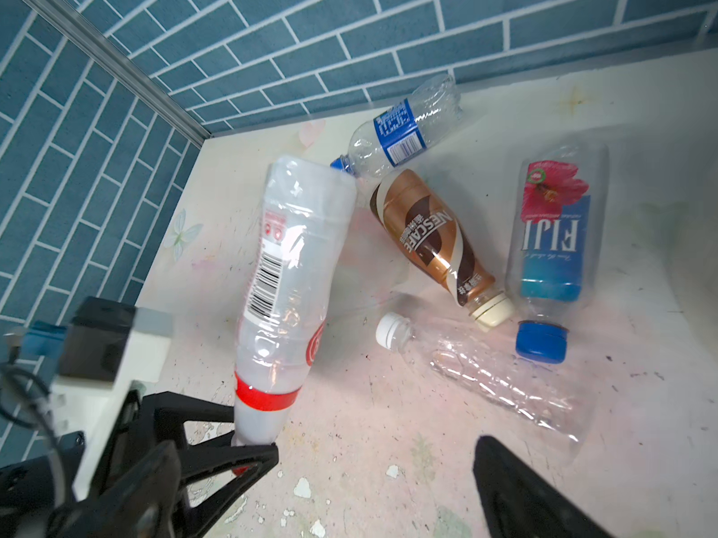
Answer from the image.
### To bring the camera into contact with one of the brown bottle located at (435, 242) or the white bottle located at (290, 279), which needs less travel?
The white bottle

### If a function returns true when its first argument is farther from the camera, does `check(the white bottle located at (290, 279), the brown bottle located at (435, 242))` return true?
No

